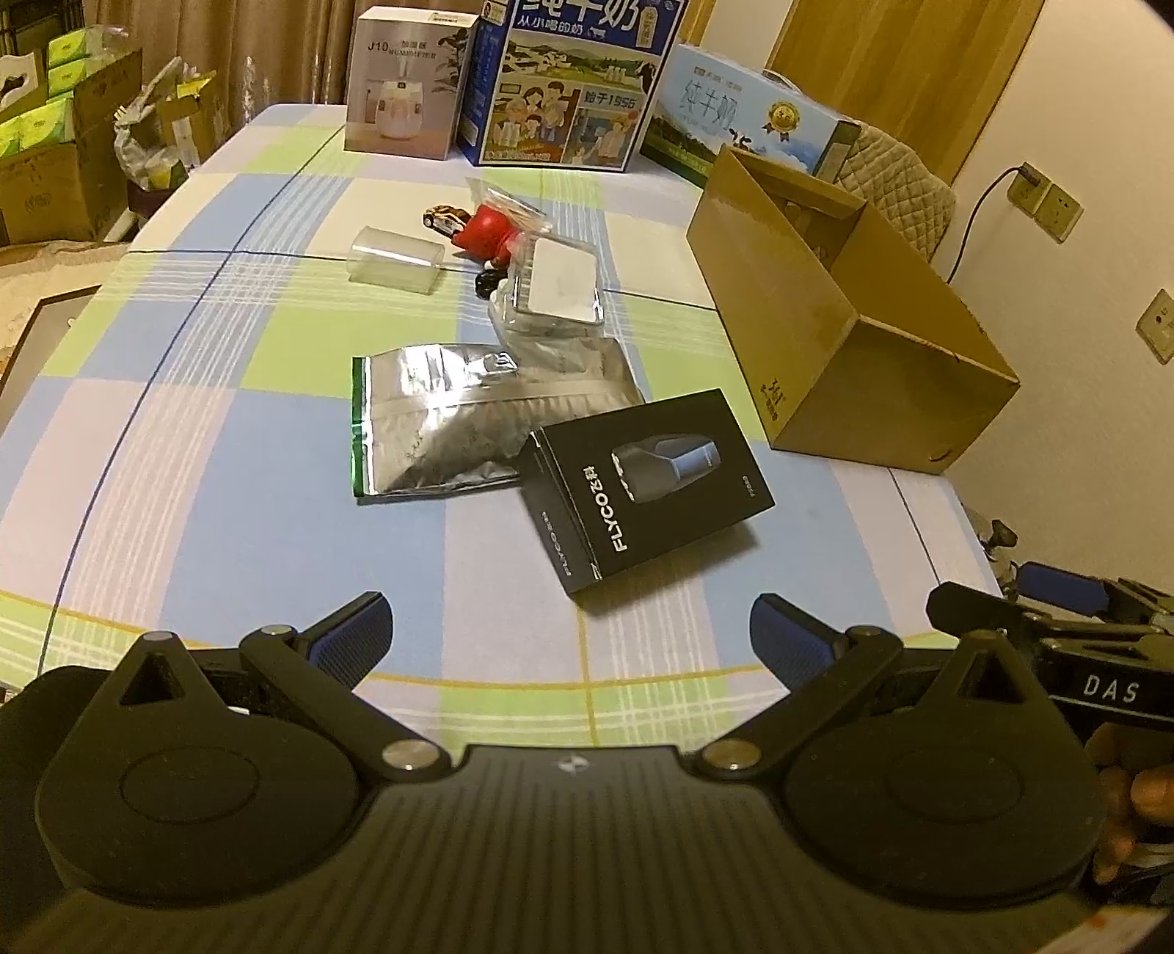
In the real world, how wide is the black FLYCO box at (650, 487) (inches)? 3.0 in
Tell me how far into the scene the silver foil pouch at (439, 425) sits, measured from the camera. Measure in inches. 11.4 in
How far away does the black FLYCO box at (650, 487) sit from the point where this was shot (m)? 0.275 m
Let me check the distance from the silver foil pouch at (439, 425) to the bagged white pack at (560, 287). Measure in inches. 5.8 in
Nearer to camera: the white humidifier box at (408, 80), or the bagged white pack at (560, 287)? the bagged white pack
